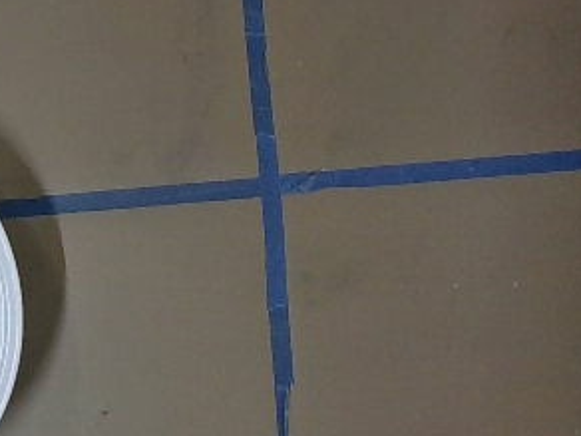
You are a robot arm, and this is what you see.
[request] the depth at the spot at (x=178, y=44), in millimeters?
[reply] approximately 460 millimeters
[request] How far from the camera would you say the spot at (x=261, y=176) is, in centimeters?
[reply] approximately 47.3 centimeters
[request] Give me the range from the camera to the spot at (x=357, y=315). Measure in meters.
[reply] approximately 0.487 meters
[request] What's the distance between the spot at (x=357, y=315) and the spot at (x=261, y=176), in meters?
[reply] approximately 0.087 meters
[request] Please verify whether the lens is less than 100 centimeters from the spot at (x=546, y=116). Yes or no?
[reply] yes
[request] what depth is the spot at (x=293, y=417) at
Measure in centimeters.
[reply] approximately 49.2 centimeters
